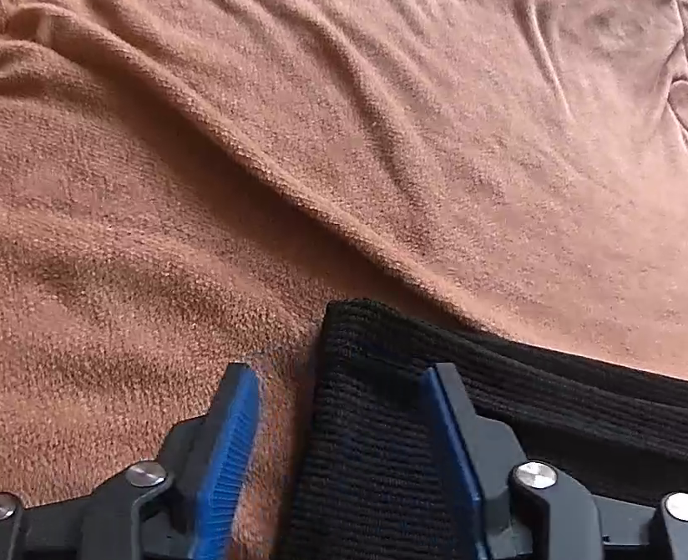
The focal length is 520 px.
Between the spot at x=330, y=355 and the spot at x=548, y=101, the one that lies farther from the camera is the spot at x=548, y=101.
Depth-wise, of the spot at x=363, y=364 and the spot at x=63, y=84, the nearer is the spot at x=363, y=364.
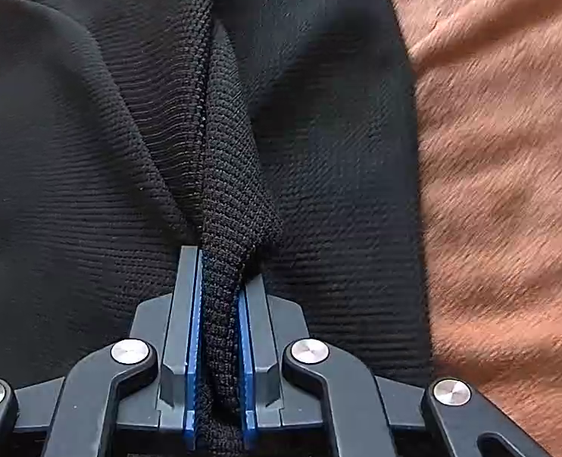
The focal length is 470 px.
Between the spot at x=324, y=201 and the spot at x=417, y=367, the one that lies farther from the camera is the spot at x=324, y=201.
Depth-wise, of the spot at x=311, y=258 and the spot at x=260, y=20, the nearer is the spot at x=311, y=258.
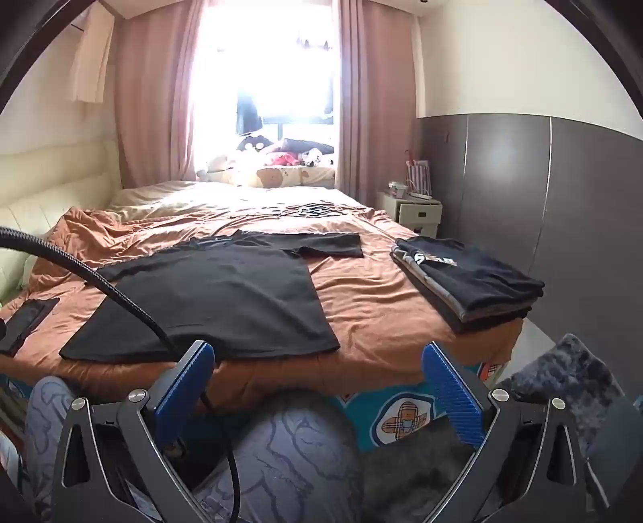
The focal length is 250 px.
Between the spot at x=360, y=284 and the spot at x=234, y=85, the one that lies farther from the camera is the spot at x=234, y=85.
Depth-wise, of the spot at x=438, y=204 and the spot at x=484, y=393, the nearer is the spot at x=484, y=393.
